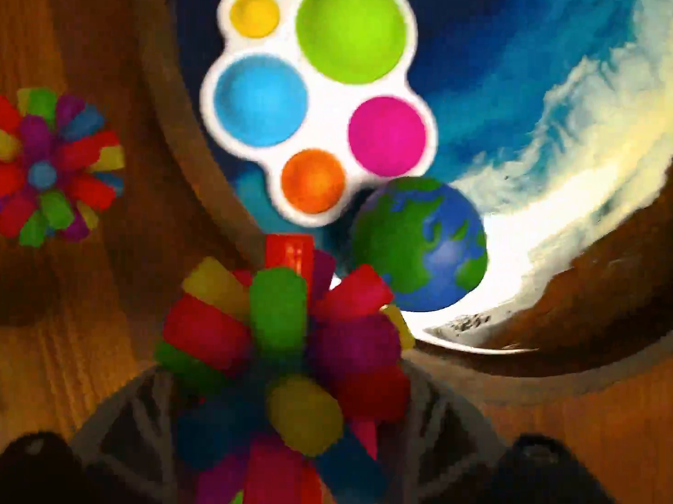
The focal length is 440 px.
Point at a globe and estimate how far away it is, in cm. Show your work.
Pixel: (417, 231)
Endpoints: (369, 196), (472, 288)
Size in the image = √((472 − 369)² + (288 − 196)²) = 138 px
Physical size ≈ 5.8 cm
Distance = focal length × physical size ÷ size in the image = 440 × 5.8 ÷ 138 = 18.5 cm
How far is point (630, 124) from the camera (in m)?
0.26
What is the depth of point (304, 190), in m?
0.23
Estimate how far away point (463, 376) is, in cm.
21.2
